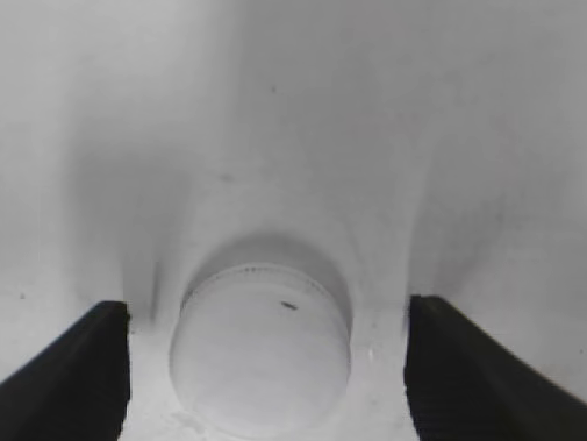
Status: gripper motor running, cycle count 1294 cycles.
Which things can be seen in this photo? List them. a pale round object, two dark gripper fingers, a light grey surface
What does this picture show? A pale, round, cap-like object sits on a light grey surface between two dark gripper fingers.
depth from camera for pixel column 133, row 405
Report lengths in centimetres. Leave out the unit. 13.0
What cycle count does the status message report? The status message reports a cycle count of 1294 cycles.
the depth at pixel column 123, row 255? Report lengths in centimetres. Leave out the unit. 11.7
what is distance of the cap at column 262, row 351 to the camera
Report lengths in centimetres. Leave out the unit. 12.4
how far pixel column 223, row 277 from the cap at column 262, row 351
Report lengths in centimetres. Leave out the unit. 1.9
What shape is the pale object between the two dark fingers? round
